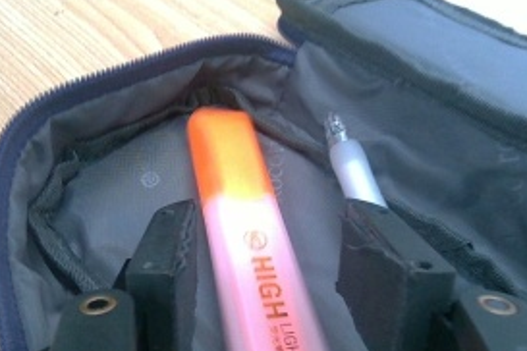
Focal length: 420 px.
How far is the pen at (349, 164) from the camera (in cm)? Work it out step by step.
Physical size ≈ 1.1 cm
Edges: (334, 171), (365, 158)
Apparent size = √((365 − 334)² + (171 − 158)²) = 34 px
Depth = focal length × physical size / apparent size = 420 × 1.1 / 34 = 13.6 cm
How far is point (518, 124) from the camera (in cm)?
12.2
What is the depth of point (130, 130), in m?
0.159
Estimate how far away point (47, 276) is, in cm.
12.0
